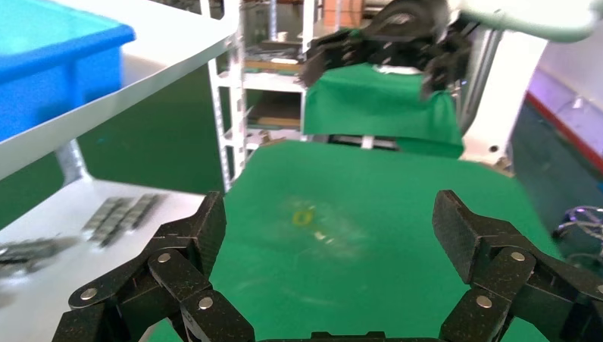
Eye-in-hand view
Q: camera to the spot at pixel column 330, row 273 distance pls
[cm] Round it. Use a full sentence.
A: From where the picture was taken, the spot at pixel column 330, row 273 is about 48 cm away.
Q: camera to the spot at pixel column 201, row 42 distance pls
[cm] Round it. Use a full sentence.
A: From where the picture was taken, the spot at pixel column 201, row 42 is about 53 cm away.
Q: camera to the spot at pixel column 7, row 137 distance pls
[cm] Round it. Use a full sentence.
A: From where the picture was taken, the spot at pixel column 7, row 137 is about 24 cm away.
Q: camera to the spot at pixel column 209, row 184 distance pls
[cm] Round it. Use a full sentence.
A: From where the picture was taken, the spot at pixel column 209, row 184 is about 205 cm away.
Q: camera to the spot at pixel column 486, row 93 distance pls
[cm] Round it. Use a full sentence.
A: From where the picture was taken, the spot at pixel column 486, row 93 is about 180 cm away.
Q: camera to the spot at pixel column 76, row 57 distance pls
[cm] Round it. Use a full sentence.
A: From where the picture was taken, the spot at pixel column 76, row 57 is about 26 cm away.
